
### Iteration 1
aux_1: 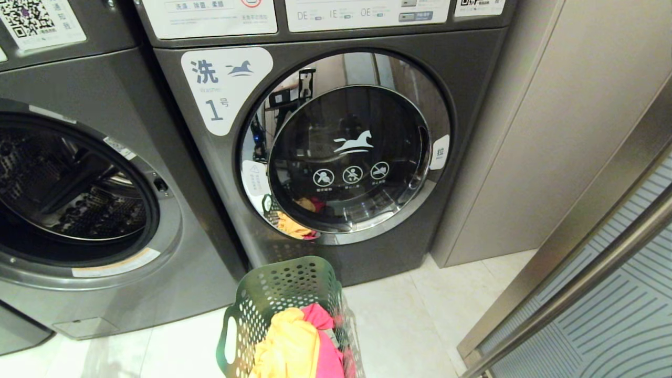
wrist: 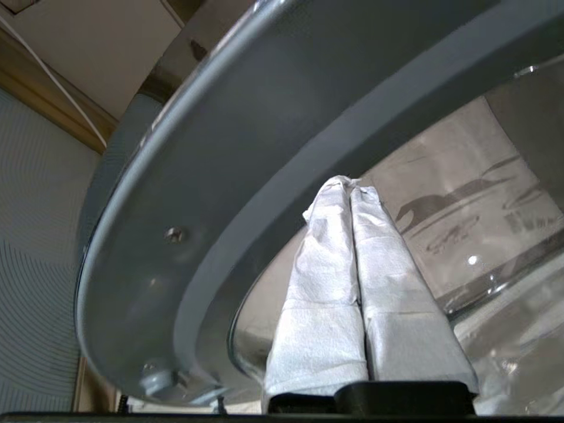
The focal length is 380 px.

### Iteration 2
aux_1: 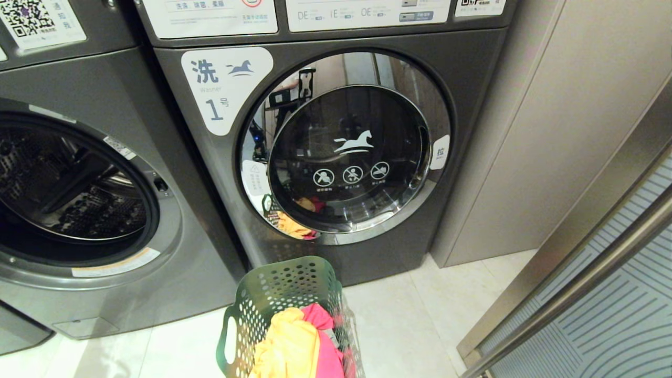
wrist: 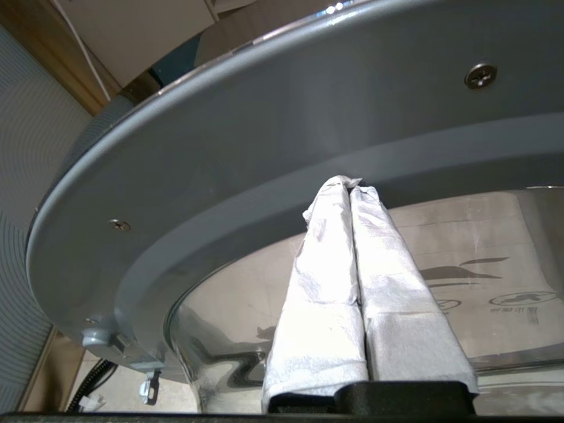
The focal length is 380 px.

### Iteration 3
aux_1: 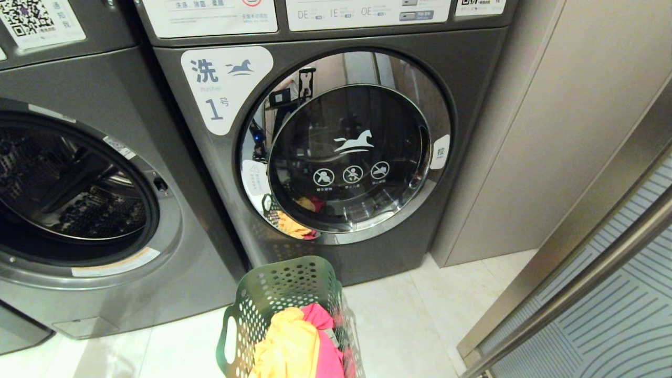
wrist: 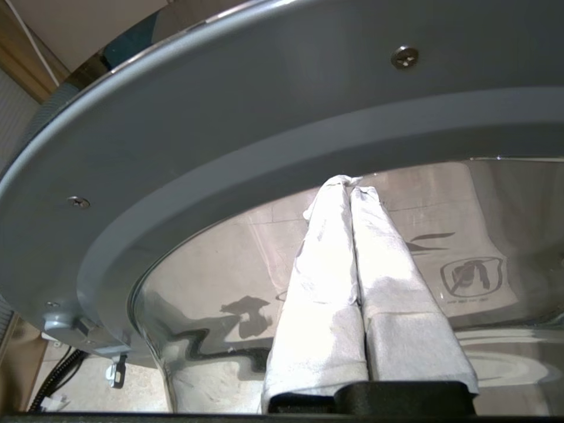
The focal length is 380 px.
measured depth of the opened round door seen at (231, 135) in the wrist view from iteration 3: 15 cm.
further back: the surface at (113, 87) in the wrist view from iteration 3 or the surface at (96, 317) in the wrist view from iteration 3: The surface at (96, 317) in the wrist view from iteration 3.
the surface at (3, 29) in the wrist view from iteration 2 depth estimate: 122 cm.
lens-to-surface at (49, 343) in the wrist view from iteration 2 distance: 113 cm.
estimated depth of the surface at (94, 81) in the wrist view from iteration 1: 142 cm.
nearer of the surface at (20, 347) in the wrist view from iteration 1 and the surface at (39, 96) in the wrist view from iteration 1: The surface at (20, 347) in the wrist view from iteration 1.
